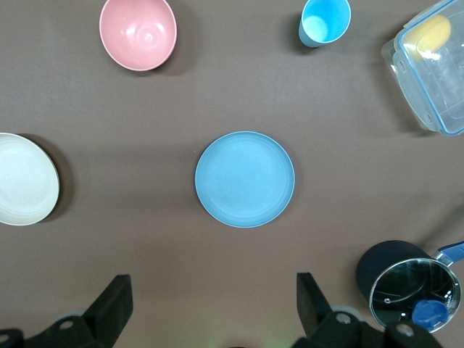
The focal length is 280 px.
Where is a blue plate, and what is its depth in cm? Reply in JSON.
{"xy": [245, 173], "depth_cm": 57.5}
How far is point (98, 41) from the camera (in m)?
0.53
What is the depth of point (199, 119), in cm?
55.9
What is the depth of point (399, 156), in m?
0.56
